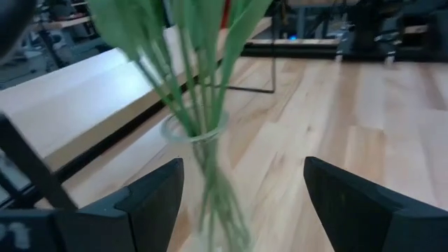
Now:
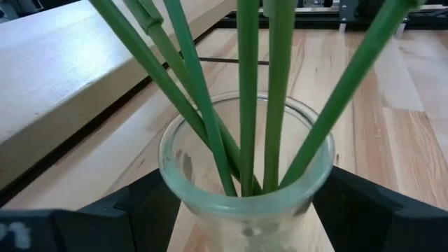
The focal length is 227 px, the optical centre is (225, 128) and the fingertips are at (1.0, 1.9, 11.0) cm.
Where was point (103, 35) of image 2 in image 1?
[138, 74]
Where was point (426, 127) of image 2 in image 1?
[380, 142]
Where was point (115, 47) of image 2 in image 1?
[145, 82]
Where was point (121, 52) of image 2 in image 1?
[148, 85]
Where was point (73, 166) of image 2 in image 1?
[111, 158]
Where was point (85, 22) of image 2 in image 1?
[125, 64]
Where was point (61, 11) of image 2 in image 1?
[106, 57]
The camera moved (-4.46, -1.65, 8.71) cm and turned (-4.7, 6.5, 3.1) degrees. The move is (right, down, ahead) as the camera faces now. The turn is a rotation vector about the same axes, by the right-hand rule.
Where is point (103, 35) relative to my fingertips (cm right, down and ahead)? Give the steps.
Same point in image 1: (138, 74)
Lens distortion: small, but the point shifts too little to triangulate reliably
Estimated depth ≈ 14.2 cm
Right of the camera = (x - centre x) × depth / focal length = (103 - 225) × 14.2 / 227 = -7.6 cm
Down from the camera = (y - centre y) × depth / focal length = (35 - 128) × 14.2 / 227 = -5.8 cm
From the fingertips = (right, down, depth) - fingertips = (-7.6, -5.8, 14.2) - (1.0, 1.9, 11.0) = (-8.6, -7.7, 3.2) cm
Between the fingers? no
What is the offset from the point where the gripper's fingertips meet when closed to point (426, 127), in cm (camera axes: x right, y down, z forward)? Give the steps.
Same point in image 1: (380, 142)
Lens distortion: small
Without the rotation = (380, 142) rotated by (4.7, -6.5, -3.1) degrees = (345, 116)
Parallax in x = 345 - 426 = -81 px
Pixels from centre = 345 - 225 = 120 px
Depth = (focal length × move right - pixels from centre × move ahead) / parallax = (227 × (-4.46) - 120 × 8.71) / (-81) = (-1012.42 - 1045.2) / (-81) = -2057.62 / (-81) = 25.4 cm
Right of the camera ≈ 22.8 cm
Down from the camera ≈ -0.1 cm
From the fingertips = (right, down, depth) - fingertips = (22.8, -0.1, 25.4) - (1.0, 1.9, 11.0) = (21.8, -2.0, 14.4) cm
Between the fingers? no
